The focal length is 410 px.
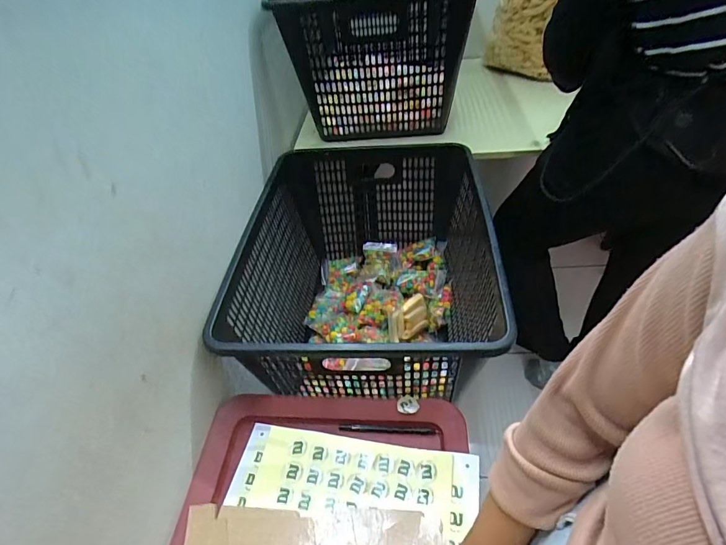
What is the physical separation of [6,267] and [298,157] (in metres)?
0.662

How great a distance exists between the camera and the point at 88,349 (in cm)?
38.9

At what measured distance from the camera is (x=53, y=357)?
35.0 centimetres

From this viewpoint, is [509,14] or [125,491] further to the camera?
[509,14]

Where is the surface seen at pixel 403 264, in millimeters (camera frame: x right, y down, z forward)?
(100, -21, 1003)

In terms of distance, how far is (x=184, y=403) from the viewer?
53.6cm

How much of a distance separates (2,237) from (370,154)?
0.721 meters

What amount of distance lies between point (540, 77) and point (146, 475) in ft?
4.194

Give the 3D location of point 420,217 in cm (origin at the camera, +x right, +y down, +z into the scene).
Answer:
(14.0, -13.4, 99.3)

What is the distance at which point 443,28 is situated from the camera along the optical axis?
832 millimetres

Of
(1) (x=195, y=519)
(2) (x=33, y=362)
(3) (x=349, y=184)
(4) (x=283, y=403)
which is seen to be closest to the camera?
(2) (x=33, y=362)

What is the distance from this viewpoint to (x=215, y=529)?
50.5 cm

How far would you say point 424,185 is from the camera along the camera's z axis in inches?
36.91

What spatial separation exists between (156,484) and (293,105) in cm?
76.0

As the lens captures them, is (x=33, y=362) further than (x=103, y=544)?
No

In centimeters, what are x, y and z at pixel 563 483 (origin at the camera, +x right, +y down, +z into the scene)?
(16.9, 17.8, 34.3)

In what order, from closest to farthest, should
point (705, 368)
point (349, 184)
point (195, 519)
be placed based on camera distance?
point (705, 368)
point (195, 519)
point (349, 184)

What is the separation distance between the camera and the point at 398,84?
85.4 centimetres

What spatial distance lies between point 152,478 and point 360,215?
69.6cm

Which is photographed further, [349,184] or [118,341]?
[349,184]

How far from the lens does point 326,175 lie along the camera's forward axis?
37.61 inches

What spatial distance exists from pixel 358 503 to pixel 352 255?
65.1 cm

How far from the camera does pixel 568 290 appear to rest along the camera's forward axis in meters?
1.741
